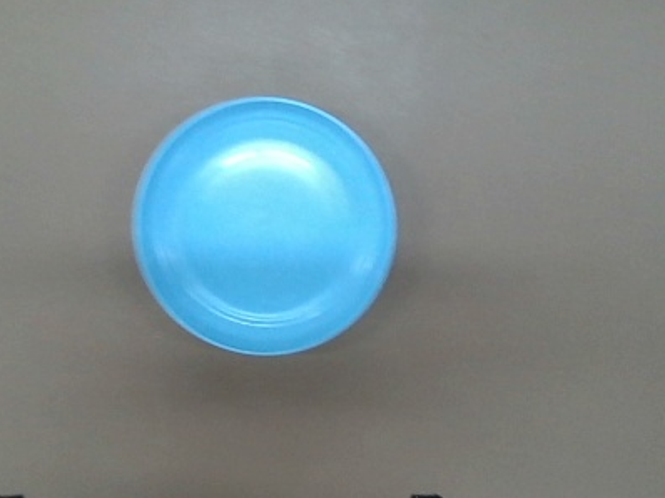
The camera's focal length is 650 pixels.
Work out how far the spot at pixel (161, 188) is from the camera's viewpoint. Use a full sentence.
The estimated depth of the spot at pixel (161, 188) from the camera is 49.2 cm.
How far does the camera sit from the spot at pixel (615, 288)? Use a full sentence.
By my estimate, the spot at pixel (615, 288) is 53.6 cm from the camera.
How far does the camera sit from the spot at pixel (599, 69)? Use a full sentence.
The spot at pixel (599, 69) appears at a camera distance of 50.8 cm.
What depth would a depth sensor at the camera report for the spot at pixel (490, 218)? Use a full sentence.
The photo places the spot at pixel (490, 218) at a depth of 52.2 cm.
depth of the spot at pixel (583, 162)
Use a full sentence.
By my estimate, the spot at pixel (583, 162) is 51.9 cm from the camera.
